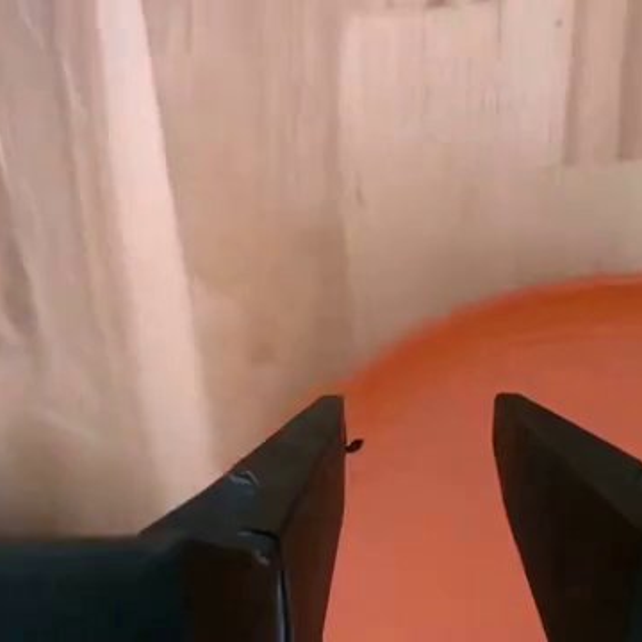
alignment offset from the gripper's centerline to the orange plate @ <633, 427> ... right by 6.2 centimetres, then down by 2.5 centimetres
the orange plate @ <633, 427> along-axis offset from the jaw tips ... 4.4 centimetres
